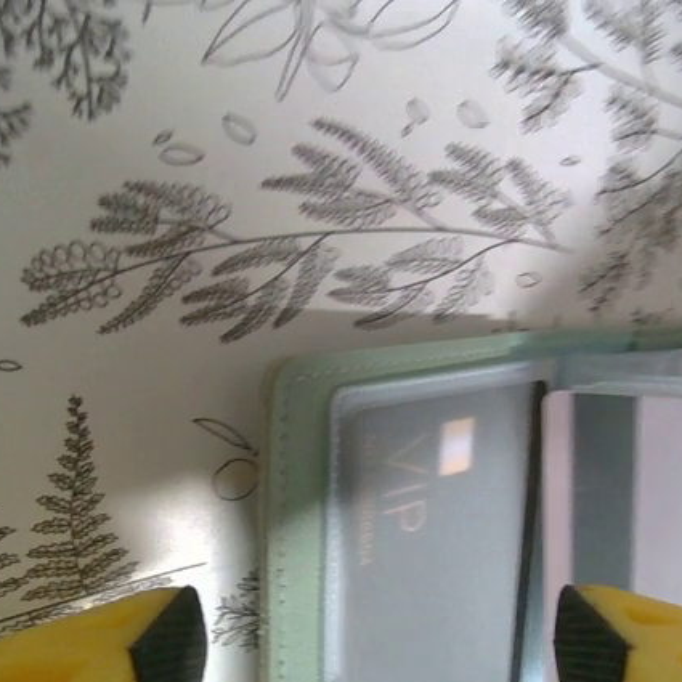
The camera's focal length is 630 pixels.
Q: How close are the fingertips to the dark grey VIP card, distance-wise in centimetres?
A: 3.0 centimeters.
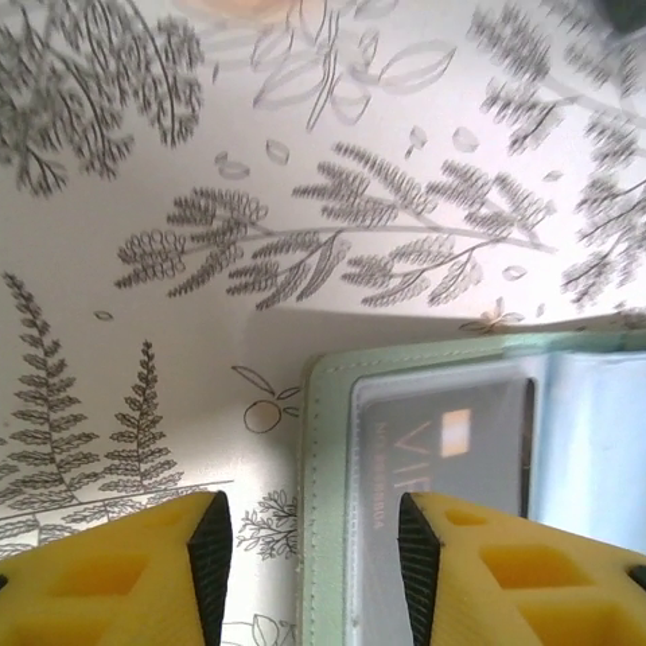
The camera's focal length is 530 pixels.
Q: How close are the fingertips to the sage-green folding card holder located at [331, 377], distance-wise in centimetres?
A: 3.2 centimeters.
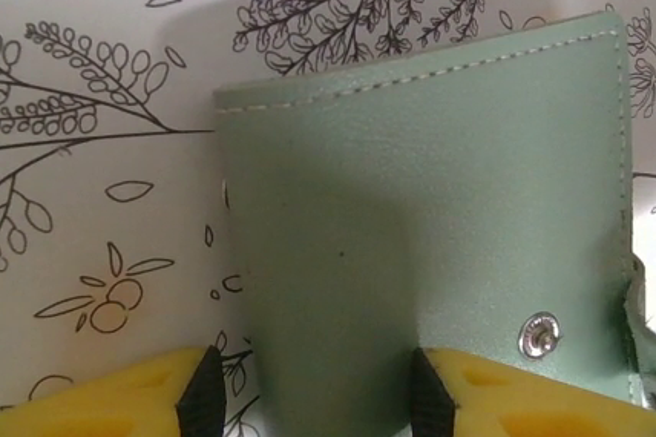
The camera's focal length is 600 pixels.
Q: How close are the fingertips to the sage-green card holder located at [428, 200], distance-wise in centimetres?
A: 3.3 centimeters.
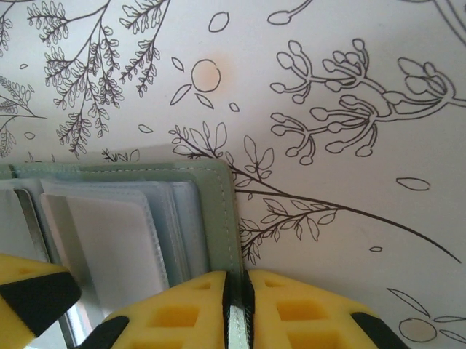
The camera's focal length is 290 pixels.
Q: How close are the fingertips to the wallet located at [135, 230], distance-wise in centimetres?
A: 3.8 centimeters.
